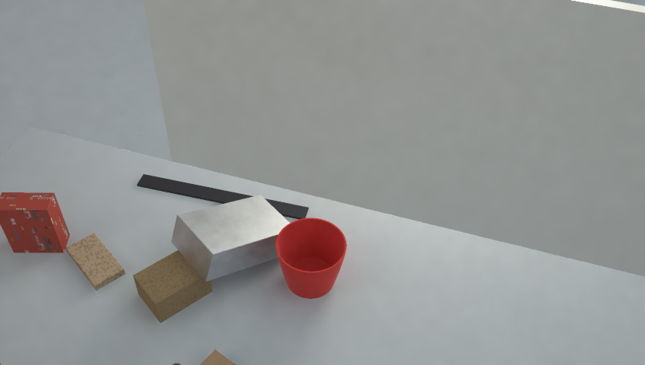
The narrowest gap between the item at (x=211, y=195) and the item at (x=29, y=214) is 10.8 centimetres.
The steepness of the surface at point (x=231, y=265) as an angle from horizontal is 90°.
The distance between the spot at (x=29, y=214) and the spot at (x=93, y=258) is 8.6 centimetres.
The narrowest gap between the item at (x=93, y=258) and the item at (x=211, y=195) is 9.6 centimetres.
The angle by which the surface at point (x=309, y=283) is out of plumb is 10°.
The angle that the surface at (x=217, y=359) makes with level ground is 0°.
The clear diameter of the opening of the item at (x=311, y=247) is 7.5 centimetres.
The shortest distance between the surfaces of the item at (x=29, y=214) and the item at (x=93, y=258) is 0.4 centimetres.
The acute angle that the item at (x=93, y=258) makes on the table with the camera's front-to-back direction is 43°.
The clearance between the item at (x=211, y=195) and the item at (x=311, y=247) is 6.1 centimetres.
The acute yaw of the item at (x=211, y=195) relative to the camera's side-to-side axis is 14°.
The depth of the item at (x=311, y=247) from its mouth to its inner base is 5.8 centimetres.
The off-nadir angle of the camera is 45°.
